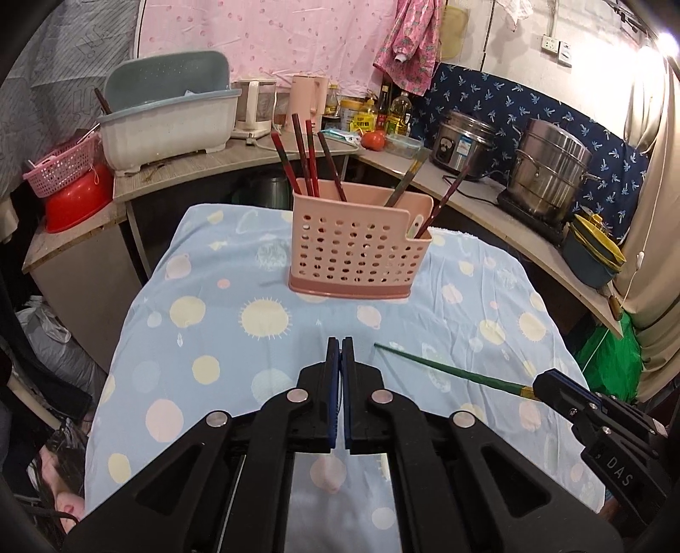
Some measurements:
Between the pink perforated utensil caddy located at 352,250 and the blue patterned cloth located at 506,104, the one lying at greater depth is the blue patterned cloth.
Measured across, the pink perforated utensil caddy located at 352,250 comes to 178 mm.
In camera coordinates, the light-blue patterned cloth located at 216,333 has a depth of 291 mm.
